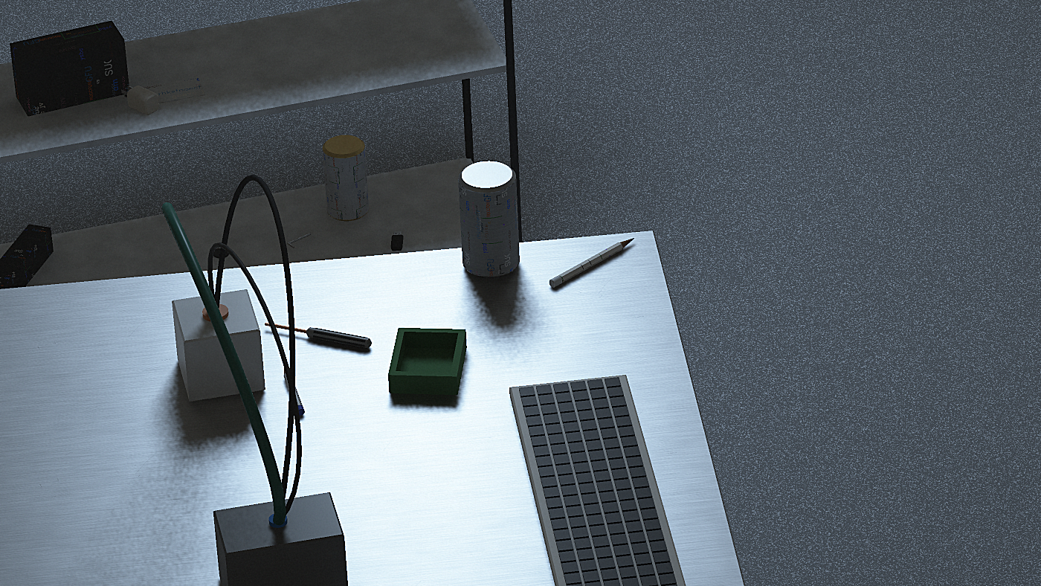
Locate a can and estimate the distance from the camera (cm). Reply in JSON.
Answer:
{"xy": [488, 219], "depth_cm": 458.6}

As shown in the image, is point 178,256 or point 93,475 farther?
point 178,256

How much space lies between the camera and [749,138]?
647.7 centimetres

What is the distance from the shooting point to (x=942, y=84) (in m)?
6.598

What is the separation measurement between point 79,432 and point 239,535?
38.3 cm

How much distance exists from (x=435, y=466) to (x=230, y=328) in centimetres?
28.6

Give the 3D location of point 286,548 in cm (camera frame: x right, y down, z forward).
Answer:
(-23.6, 25.8, 407.8)

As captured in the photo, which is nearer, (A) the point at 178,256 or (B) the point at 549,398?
(B) the point at 549,398

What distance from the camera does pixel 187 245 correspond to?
4.173m

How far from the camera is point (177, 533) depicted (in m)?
4.244

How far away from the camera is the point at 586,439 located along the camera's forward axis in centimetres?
433.1

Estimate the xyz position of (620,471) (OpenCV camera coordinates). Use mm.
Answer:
(106, 189, 4280)

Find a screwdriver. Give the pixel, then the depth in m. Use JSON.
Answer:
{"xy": [332, 336], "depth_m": 4.528}

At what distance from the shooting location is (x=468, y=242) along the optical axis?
15.144 feet

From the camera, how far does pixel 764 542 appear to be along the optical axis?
18.290 ft

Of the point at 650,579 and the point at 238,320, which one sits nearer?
the point at 650,579

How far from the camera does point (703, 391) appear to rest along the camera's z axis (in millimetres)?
5886

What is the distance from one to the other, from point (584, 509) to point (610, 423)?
15.5 centimetres

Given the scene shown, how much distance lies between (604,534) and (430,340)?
1.377ft
